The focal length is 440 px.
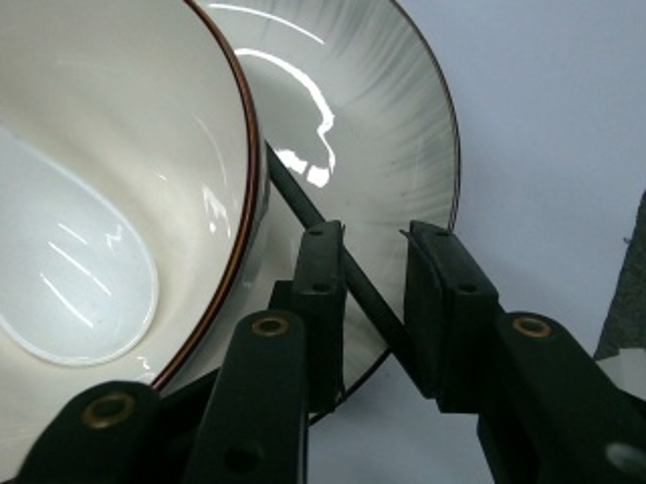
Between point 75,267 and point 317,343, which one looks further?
point 75,267

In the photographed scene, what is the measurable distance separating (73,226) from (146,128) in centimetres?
3.6

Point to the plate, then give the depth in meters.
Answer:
(384, 111), 0.146 meters

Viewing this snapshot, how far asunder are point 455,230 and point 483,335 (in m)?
0.083

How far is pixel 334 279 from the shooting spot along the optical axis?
80mm

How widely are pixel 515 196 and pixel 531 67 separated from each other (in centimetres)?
5.5

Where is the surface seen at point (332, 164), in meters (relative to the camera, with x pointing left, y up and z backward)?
(-0.003, 0.027, -0.151)

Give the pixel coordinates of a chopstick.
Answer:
(313, 216)

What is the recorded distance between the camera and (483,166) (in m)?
0.159

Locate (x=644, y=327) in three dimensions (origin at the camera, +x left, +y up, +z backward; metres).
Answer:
(-0.550, -0.147, -0.728)

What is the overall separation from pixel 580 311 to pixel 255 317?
0.122 m

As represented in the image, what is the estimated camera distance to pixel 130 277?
127mm

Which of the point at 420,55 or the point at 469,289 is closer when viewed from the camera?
the point at 469,289

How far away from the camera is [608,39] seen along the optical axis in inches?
6.69

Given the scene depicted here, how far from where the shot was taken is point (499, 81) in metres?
0.167

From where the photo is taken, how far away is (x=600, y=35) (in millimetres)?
170

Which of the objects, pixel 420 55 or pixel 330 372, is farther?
pixel 420 55

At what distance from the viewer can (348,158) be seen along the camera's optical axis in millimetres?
150

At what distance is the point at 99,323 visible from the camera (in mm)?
127
